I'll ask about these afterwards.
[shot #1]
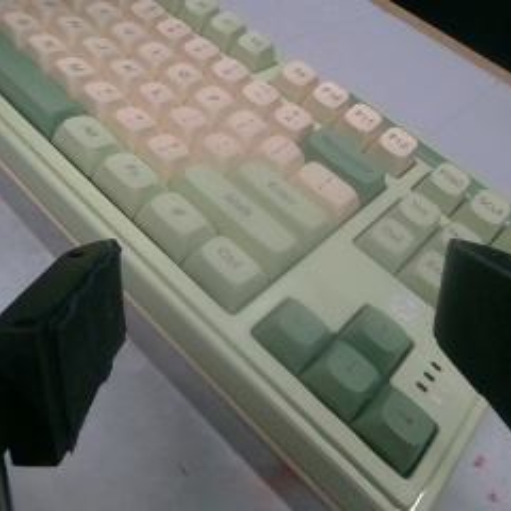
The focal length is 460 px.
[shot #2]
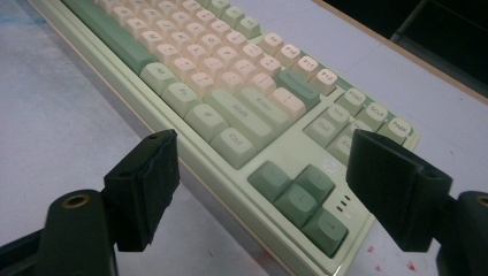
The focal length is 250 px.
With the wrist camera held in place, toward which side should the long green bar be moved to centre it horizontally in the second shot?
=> right
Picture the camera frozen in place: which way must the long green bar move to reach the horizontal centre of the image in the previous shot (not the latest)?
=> right
